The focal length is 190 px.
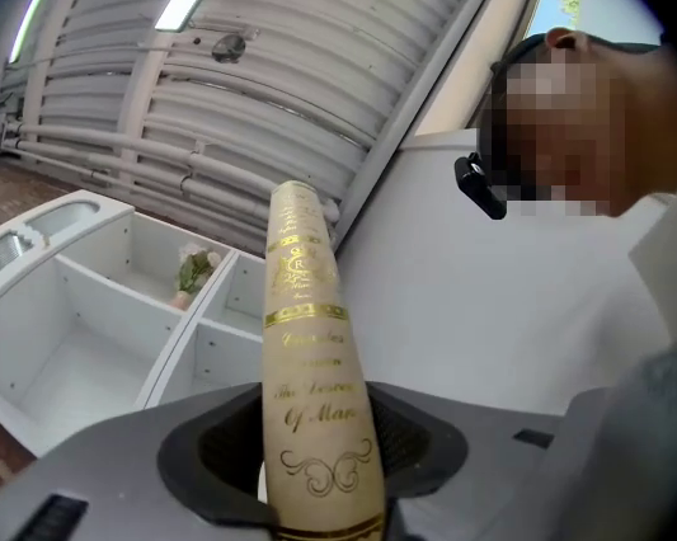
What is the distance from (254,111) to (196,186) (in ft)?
2.36

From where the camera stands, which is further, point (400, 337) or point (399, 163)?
point (399, 163)

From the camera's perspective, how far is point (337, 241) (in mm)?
1499

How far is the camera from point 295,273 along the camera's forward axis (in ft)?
0.31

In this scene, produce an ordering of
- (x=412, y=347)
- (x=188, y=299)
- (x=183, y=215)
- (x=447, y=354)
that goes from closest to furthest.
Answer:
(x=188, y=299)
(x=447, y=354)
(x=412, y=347)
(x=183, y=215)

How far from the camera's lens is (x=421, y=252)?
0.77m

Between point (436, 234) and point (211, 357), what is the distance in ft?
2.77

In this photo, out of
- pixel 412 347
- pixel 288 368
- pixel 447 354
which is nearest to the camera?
pixel 288 368

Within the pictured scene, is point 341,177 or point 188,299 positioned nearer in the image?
point 188,299

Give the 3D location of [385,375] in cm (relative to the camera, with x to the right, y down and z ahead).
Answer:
(18.0, 38.0, 64.3)

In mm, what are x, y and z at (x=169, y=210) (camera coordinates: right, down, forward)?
(-1168, -452, 1024)

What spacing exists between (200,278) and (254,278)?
0.18 m

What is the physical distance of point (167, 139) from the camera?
1020 millimetres

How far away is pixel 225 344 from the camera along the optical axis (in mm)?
335

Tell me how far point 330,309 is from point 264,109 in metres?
1.65

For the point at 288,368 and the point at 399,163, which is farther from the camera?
the point at 399,163

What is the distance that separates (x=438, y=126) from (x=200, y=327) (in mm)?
1670

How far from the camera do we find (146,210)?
3.149ft

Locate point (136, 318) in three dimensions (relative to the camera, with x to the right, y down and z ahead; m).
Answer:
(-0.421, 0.095, 0.266)

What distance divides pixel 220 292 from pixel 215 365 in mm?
186

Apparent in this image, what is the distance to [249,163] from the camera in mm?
1281

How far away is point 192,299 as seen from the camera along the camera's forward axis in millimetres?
433

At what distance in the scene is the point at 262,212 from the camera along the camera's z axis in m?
1.09
